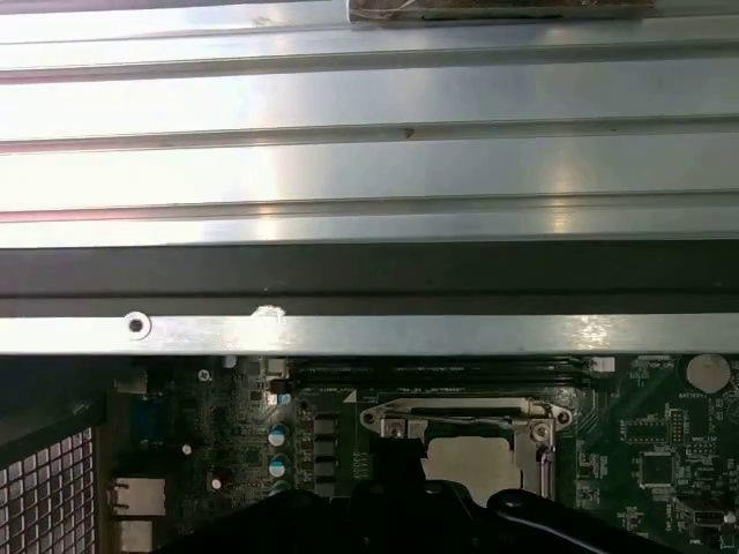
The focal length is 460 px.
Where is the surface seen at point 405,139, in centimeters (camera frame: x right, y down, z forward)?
(2.0, -8.0, 25.5)

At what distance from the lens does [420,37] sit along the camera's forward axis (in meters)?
0.251

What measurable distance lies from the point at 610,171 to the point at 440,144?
9.2 cm

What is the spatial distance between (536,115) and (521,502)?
0.209 meters

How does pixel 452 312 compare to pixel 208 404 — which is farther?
pixel 208 404

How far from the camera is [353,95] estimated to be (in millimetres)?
253

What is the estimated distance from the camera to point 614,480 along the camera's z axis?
22.3 centimetres

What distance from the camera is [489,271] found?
0.245 ft

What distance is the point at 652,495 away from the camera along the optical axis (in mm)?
223

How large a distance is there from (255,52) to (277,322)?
227 millimetres

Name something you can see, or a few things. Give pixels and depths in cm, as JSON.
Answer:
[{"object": "cpu", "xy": [468, 463], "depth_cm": 21.8}]

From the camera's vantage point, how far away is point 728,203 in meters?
0.230

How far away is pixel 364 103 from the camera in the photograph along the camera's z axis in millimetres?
253

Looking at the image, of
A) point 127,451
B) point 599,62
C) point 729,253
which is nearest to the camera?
point 729,253

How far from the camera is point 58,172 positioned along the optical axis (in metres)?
0.250

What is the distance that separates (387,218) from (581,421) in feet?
0.471

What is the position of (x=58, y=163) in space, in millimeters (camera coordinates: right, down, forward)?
(-173, -66, 250)

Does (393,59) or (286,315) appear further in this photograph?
(393,59)
